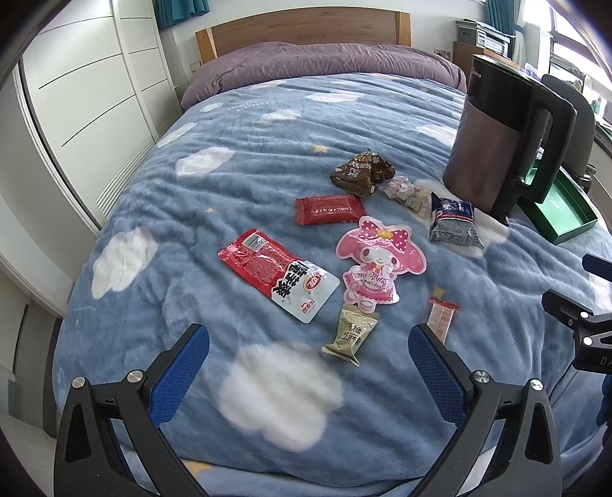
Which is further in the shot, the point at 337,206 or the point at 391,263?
the point at 337,206

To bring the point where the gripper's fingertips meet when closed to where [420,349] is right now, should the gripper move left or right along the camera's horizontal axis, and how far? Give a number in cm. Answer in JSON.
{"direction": "right", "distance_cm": 5.5}

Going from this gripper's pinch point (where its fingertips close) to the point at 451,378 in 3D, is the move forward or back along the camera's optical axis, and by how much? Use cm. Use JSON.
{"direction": "back", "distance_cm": 6.5}

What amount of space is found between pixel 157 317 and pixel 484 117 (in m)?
0.49

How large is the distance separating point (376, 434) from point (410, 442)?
0.03 m

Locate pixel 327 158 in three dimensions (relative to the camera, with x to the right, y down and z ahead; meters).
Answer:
(0.034, -0.168, 0.372)

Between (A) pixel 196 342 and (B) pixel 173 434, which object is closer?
(A) pixel 196 342

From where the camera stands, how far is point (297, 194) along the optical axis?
33.1cm

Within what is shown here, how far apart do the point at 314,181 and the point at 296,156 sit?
0.09m

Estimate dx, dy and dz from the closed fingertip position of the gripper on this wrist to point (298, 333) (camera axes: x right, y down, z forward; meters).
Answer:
(-0.008, 0.039, 0.092)

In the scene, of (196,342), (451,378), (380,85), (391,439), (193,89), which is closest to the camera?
(451,378)

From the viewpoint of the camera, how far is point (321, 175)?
13.83 inches

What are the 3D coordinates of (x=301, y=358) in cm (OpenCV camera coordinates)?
(-0.5, 9.4, 20.8)

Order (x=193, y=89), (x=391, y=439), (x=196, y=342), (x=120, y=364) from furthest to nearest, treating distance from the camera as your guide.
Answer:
1. (x=193, y=89)
2. (x=120, y=364)
3. (x=391, y=439)
4. (x=196, y=342)

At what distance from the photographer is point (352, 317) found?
0.729 ft

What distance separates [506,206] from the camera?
24.9 centimetres

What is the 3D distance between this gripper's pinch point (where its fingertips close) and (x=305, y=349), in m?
0.10

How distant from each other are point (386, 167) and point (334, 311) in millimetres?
213

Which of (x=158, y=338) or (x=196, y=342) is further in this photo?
(x=158, y=338)

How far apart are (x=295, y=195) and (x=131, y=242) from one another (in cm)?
30.3

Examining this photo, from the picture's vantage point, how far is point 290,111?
0.55 meters

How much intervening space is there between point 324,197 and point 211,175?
227mm

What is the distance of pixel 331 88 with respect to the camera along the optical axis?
26.99 inches

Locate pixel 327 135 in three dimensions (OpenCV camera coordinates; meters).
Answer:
(0.041, -0.249, 0.428)

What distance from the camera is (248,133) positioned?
490mm

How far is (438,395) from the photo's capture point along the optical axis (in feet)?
0.23

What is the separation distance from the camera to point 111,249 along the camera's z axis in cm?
33.2
